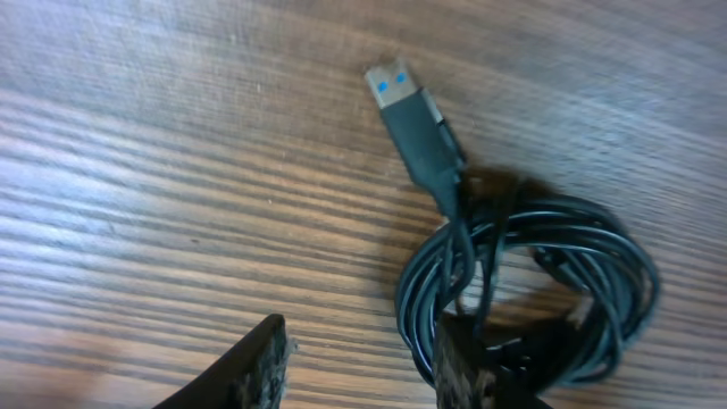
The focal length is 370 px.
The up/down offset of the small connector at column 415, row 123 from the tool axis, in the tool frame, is 4.4 cm up.
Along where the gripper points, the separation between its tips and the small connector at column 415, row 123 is 4.7 cm.
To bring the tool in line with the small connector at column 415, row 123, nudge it right.
